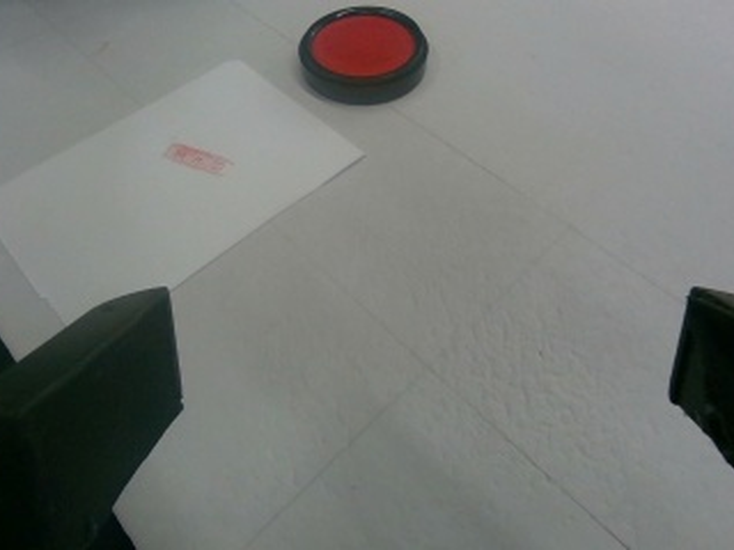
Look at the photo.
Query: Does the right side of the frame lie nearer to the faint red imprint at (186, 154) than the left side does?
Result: no
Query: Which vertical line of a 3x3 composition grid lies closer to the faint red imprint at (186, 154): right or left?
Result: left
